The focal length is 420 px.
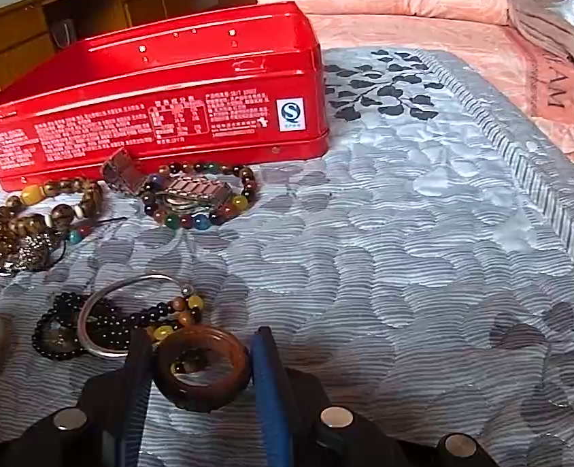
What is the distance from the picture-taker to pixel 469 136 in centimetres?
26.3

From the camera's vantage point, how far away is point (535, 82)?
65.7cm

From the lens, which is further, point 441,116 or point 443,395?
point 441,116

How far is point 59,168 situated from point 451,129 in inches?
10.67

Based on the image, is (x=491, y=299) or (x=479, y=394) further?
(x=491, y=299)

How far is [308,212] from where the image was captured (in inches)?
8.18

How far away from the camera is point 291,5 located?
15.01 inches

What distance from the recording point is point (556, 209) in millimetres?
193

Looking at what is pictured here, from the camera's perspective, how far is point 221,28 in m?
0.399

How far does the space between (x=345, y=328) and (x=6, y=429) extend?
0.431 ft

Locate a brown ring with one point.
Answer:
(202,372)

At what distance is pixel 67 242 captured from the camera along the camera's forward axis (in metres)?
0.203

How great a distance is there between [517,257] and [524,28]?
0.842 m

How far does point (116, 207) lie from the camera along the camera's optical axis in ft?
0.749

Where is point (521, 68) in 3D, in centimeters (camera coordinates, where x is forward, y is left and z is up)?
(65.7, -46.0, 30.0)

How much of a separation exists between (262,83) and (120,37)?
27.2 centimetres

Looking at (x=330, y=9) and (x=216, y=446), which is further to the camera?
(x=330, y=9)

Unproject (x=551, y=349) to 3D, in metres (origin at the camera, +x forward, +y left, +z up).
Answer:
(0.130, -0.101, -0.042)
